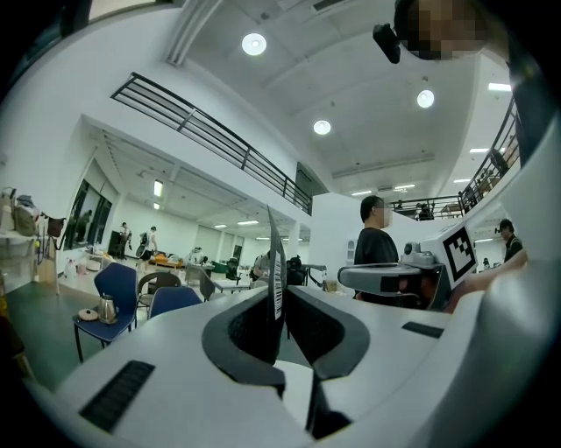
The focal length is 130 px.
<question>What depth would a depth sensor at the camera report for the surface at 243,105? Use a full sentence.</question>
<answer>The range from the camera to the surface at 243,105 is 3.23 meters.</answer>
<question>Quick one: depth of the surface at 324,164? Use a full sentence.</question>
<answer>From the lens, the surface at 324,164 is about 7.09 meters away.</answer>
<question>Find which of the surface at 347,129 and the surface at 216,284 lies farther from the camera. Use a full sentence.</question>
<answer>Of the surface at 347,129 and the surface at 216,284, the one sitting further away is the surface at 347,129.</answer>
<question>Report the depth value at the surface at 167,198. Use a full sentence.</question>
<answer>The surface at 167,198 lies at roughly 4.20 meters from the camera.</answer>
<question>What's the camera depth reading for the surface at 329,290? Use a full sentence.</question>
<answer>Measured from the camera, the surface at 329,290 is 3.28 meters away.</answer>
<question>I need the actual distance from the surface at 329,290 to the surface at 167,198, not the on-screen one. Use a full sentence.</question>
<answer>The surface at 329,290 and the surface at 167,198 sit about 6.43 meters from each other.</answer>
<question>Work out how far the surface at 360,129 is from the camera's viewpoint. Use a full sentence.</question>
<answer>The distance from the camera to the surface at 360,129 is 4.53 meters.</answer>
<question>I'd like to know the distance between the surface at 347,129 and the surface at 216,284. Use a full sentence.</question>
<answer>Between the surface at 347,129 and the surface at 216,284, the distance is 7.14 meters.</answer>
